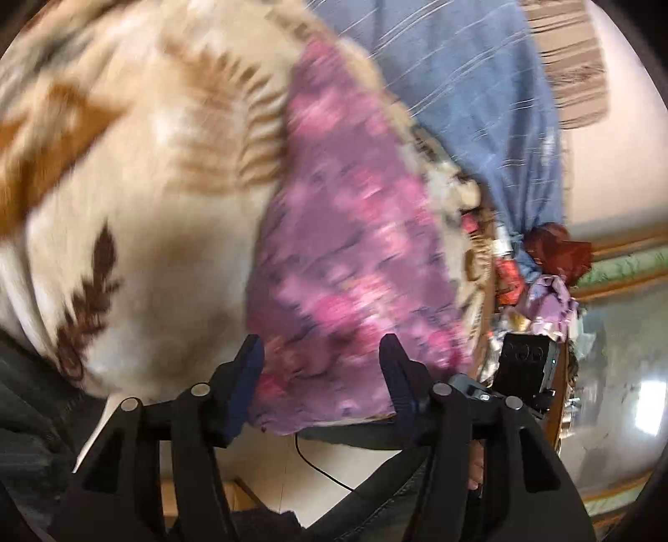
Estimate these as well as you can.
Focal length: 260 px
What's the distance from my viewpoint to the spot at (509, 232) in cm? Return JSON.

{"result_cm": 73}

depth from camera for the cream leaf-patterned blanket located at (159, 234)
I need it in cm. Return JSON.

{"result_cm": 14}

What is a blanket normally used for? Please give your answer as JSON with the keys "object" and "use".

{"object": "blanket", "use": "covering a bed or keeping a person warm"}

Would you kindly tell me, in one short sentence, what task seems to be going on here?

The gripper seems to be handling or folding a piece of floral fabric.

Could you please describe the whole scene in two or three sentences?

A wide-angle view looks past black gripper fingers at a bed or similar surface covered with a cream fabric that has brown leaf patterns. A purple cloth with pink flowers lies on top, with a blue fabric and a striped one further back. On the right there is a cluttered area of small items and a shiny surface reflecting a bright light.

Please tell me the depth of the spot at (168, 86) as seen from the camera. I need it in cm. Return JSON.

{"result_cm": 13}

